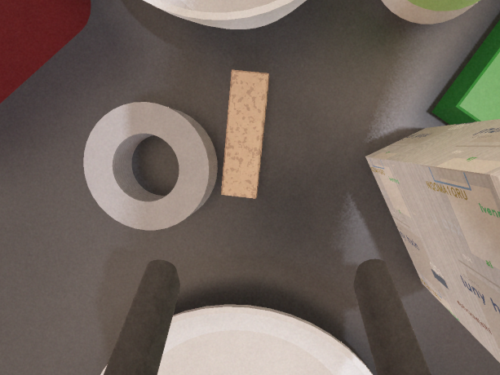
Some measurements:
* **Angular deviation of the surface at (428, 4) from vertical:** 0°
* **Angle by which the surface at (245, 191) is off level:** 0°
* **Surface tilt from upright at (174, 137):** 90°
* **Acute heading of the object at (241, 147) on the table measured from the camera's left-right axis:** 84°
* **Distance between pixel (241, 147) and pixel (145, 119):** 0.05 m
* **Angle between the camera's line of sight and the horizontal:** 80°
